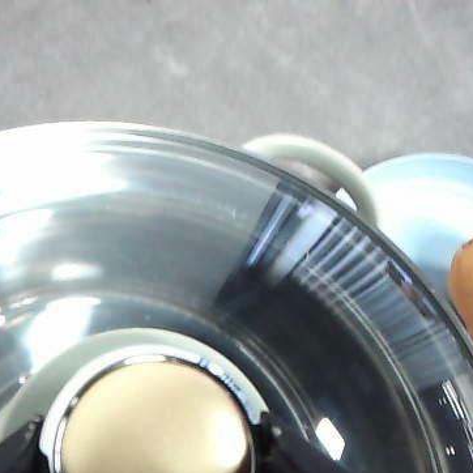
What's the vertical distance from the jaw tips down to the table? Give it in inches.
7.1 in.
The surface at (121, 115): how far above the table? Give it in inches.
0.0 in.
